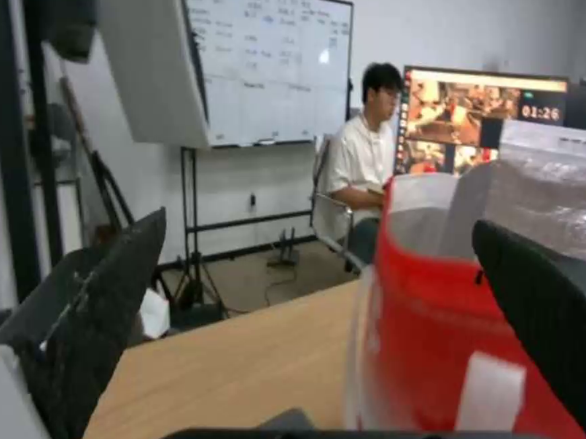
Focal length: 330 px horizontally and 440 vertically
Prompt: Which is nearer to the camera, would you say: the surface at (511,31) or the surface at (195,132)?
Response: The surface at (195,132)

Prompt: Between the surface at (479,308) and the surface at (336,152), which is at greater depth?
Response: The surface at (336,152)

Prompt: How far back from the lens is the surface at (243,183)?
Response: About 3.0 meters

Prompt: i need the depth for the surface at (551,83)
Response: About 1.2 meters

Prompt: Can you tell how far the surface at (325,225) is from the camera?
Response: About 2.1 meters

